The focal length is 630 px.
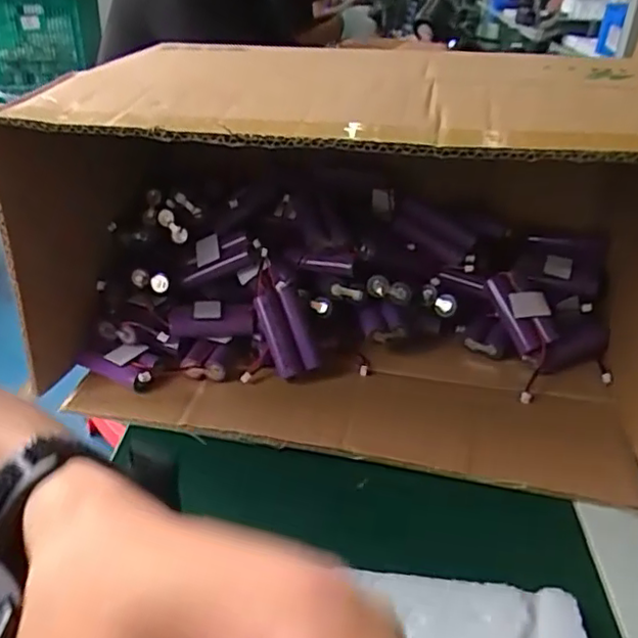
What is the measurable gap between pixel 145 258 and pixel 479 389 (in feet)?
0.943

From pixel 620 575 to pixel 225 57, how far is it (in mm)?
486

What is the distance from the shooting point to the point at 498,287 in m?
0.521

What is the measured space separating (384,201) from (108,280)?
0.260m

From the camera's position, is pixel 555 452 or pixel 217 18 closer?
pixel 555 452

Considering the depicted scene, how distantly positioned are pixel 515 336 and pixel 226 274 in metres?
0.239

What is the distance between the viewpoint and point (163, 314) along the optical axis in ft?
1.633

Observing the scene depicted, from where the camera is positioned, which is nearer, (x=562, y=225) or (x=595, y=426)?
(x=595, y=426)

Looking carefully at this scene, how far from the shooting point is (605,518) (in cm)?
39.6

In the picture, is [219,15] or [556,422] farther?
[219,15]

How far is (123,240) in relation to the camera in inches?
20.37

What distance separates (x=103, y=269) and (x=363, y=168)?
242mm

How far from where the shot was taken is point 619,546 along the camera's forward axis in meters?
0.377

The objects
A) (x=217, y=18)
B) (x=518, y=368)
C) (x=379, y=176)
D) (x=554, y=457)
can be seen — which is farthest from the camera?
(x=217, y=18)

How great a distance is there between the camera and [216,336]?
19.58 inches

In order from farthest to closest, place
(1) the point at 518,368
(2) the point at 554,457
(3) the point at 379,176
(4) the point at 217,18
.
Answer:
(4) the point at 217,18, (3) the point at 379,176, (1) the point at 518,368, (2) the point at 554,457

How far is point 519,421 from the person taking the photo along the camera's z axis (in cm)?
47.2

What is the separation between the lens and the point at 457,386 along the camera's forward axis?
19.64 inches

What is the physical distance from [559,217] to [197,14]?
66.7 cm

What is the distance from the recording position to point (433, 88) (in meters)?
0.408

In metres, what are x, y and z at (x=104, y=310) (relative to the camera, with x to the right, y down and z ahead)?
(-0.171, -0.007, 0.498)

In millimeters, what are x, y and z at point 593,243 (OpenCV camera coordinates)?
(238, -65, 567)

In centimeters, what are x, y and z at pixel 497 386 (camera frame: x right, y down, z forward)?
(13.8, 5.3, 49.9)
